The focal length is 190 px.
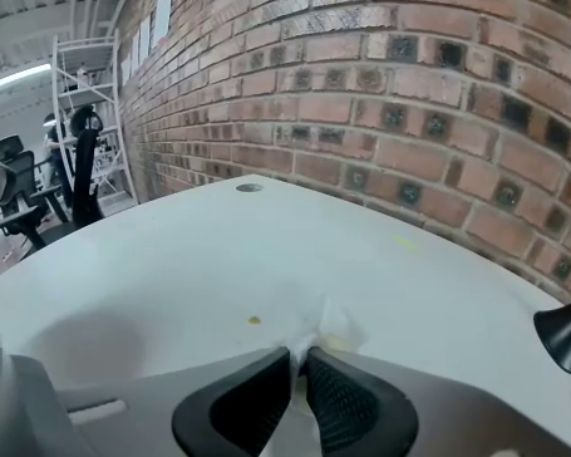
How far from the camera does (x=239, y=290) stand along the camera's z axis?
15.3 centimetres

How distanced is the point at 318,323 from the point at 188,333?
0.094 metres

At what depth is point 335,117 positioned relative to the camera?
32.9cm

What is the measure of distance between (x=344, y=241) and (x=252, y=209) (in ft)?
0.499

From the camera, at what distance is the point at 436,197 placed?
259mm

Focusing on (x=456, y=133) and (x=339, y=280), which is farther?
(x=456, y=133)

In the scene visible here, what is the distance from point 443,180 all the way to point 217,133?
0.604m

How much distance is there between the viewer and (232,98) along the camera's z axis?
47.5 cm

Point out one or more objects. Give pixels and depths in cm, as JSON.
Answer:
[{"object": "crumpled white tissue", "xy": [328, 322], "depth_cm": 12.4}]

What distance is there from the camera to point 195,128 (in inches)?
25.20

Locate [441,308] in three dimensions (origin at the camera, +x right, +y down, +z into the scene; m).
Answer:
(0.147, 0.072, 0.136)

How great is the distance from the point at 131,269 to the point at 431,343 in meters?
0.287

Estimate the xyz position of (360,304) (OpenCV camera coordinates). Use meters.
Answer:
(0.063, 0.063, 0.143)

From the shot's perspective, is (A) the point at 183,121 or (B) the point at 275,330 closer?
(B) the point at 275,330

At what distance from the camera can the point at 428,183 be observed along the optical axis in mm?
261

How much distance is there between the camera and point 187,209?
11.74 inches

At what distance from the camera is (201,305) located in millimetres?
137
